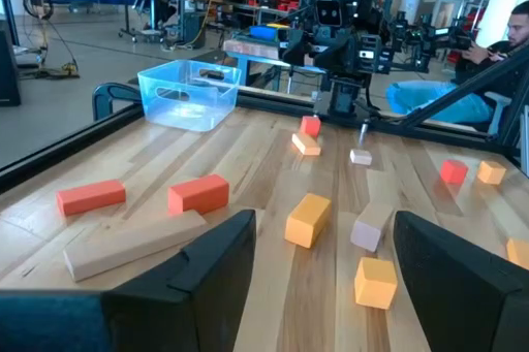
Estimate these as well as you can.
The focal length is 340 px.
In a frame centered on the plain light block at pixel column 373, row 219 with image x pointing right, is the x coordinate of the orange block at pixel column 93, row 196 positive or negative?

Negative.

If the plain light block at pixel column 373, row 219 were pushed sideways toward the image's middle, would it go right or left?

Left.

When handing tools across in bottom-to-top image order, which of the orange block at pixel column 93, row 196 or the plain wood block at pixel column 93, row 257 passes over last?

The orange block.

